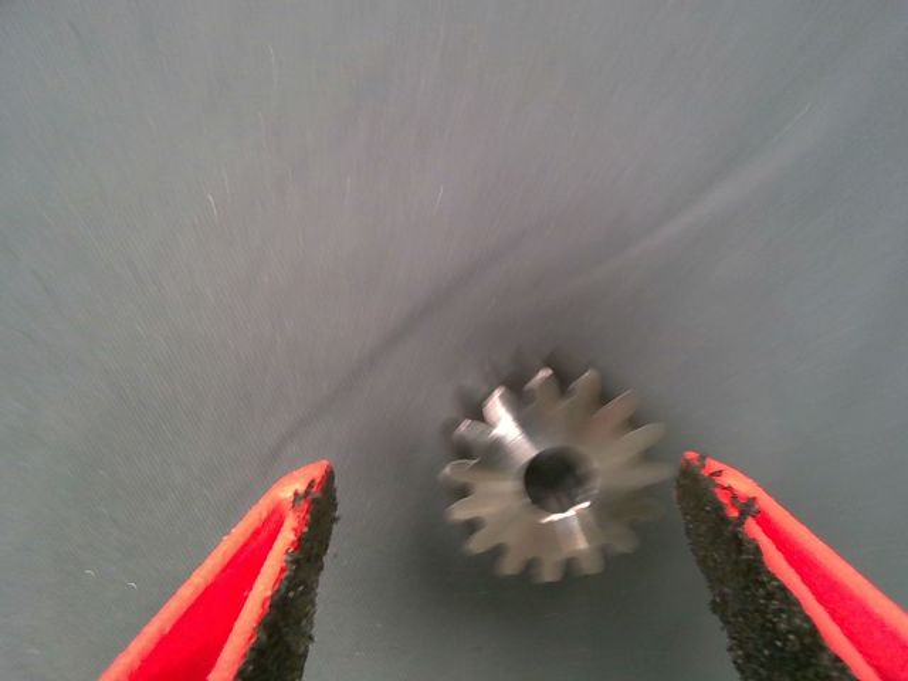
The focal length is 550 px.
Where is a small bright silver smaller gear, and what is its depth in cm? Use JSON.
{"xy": [554, 514], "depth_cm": 14.2}
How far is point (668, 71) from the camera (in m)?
0.14
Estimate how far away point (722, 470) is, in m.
0.08
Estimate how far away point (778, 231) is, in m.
0.15
